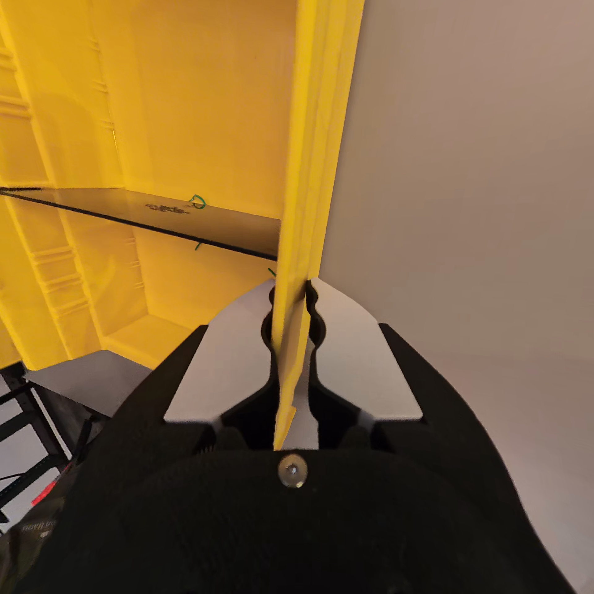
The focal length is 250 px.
**please estimate depth for pixel 488,173
I need it in centimeters. Roughly is fine. Answer in JSON.**
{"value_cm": 13}

**distance camera pixel 455,399
I need it in centimeters. Roughly is fine. Answer in JSON.**
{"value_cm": 7}

**Need depth of pixel 416,221 from the camera. I need it in centimeters. Roughly is fine. Answer in JSON.**
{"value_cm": 15}

**what depth is pixel 444,37 at
I need it in centimeters. Roughly is fine. Answer in JSON.**
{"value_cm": 12}

**Estimate the true distance between pixel 368,294 and pixel 444,37. I need it in centimeters. Roughly is fine. Answer in JSON.**
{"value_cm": 14}

**Checking: how far is pixel 299,117 from pixel 488,173, in centimeters? Roughly is fine. Answer in JSON.**
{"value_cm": 12}

**quick q: pixel 299,117 under 3 cm from the cam? Answer in JSON.**
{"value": false}

**How far does pixel 368,294 lie from the point of view of this shot, in centimeters? Roughly is fine. Answer in JSON.**
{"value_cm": 18}

